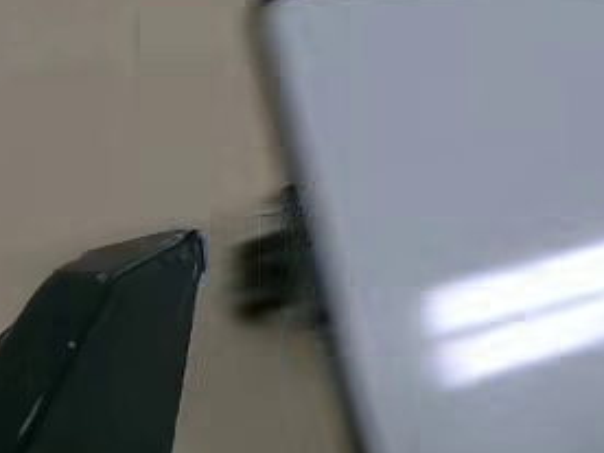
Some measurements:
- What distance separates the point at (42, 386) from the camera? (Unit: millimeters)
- about 69 millimeters
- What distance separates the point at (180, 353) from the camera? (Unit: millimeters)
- about 99 millimeters
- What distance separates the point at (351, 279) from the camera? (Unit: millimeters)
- about 195 millimeters
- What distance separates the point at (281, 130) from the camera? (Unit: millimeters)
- about 214 millimeters
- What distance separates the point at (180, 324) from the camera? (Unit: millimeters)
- about 99 millimeters
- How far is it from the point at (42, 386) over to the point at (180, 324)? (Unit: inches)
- about 1.2 inches
